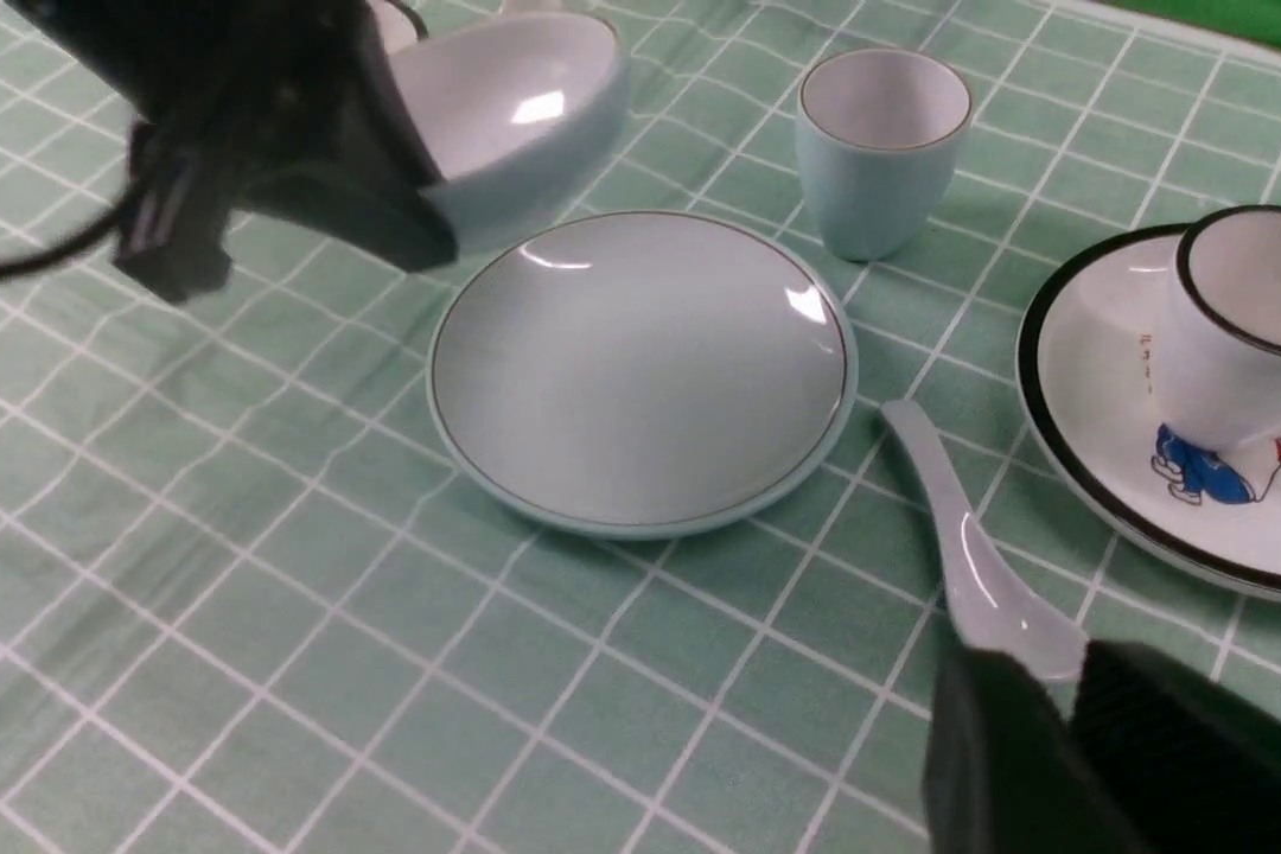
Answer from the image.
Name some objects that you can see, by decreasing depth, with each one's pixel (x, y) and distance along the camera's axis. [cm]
light blue cup: [881, 132]; 49.9 cm
light blue plate: [633, 375]; 46.5 cm
white spoon: [990, 607]; 38.7 cm

